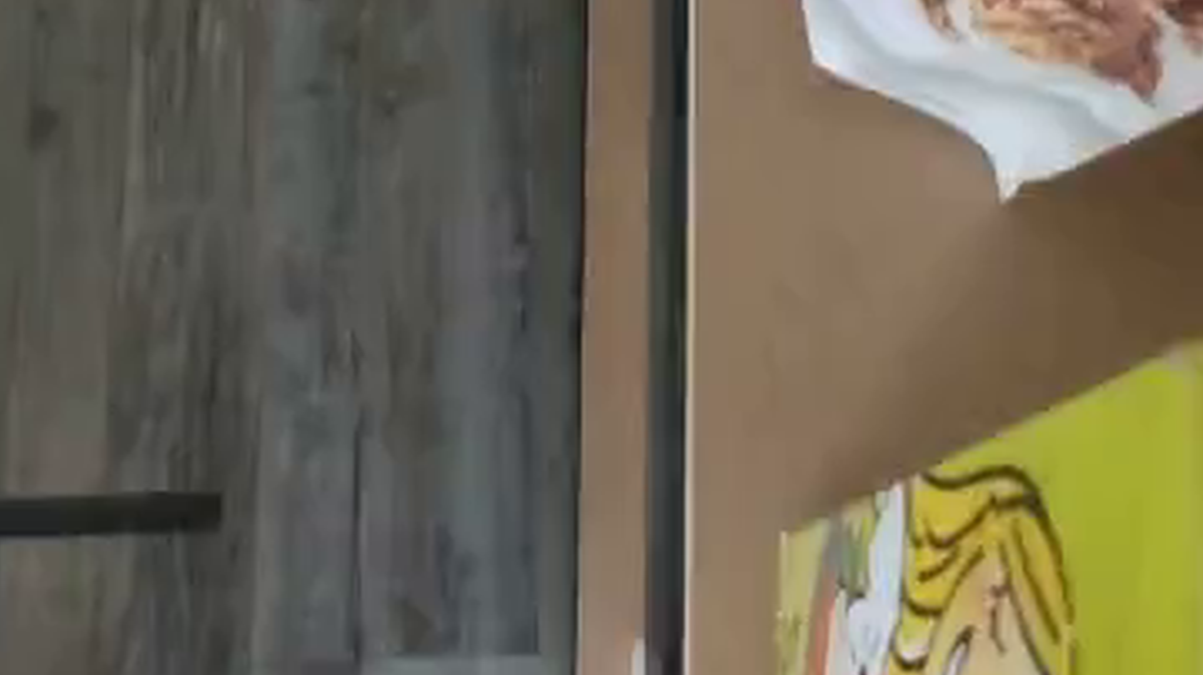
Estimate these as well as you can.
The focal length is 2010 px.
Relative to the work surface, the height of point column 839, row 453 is 0.0 centimeters.
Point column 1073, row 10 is 5.6 centimeters above the work surface.
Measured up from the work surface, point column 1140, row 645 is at 14.3 centimeters.
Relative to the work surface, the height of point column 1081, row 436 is 12.9 centimeters.
